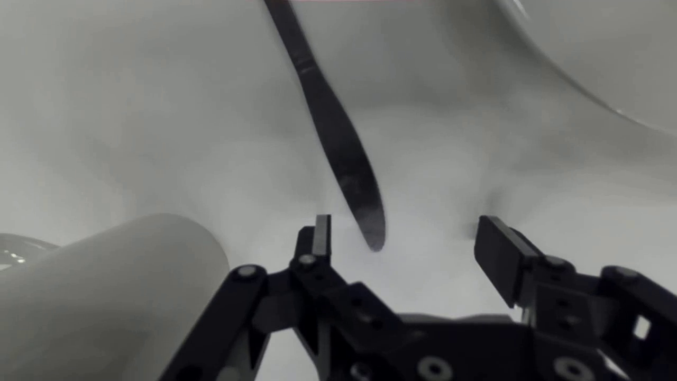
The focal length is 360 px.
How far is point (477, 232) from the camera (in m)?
0.160
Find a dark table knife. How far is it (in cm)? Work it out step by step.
Location: (339, 133)
Edge pixels: (315, 128), (346, 114)
Apparent size = √((346 - 315)² + (128 - 114)²) = 34 px
Real size ≈ 1.5 cm
Depth = focal length · real size / apparent size = 360 · 1.5 / 34 = 15.9 cm
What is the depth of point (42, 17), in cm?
16.2
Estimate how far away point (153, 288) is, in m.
0.138
